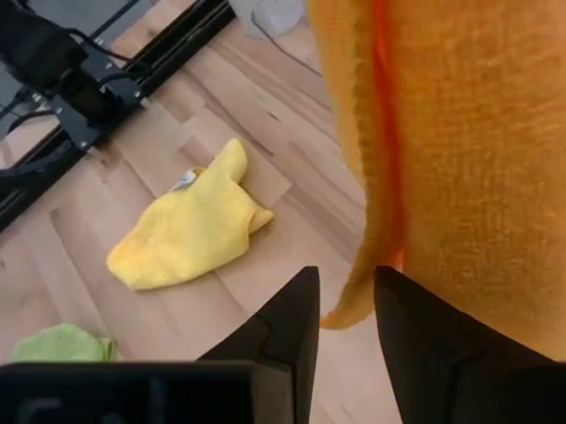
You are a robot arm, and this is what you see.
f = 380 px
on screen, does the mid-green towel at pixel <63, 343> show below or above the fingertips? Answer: In the picture, the mid-green towel at pixel <63, 343> is below the fingertips.
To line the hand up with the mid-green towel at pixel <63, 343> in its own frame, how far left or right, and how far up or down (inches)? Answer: Aligning the claw with the mid-green towel at pixel <63, 343> in the gripper's own frame takes 11.5 inches left and 8.9 inches down.
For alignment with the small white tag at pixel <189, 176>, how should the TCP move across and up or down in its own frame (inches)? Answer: It's 6.9 inches left and 2.8 inches down in the gripper's frame.
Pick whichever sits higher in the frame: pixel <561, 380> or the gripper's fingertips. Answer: In the frame, the gripper's fingertips appear higher than pixel <561, 380>.
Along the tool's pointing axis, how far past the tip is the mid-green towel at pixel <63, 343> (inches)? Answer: Estimated 9.7 inches.
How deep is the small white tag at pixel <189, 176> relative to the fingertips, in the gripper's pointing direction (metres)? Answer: Close to 0.382 metres.
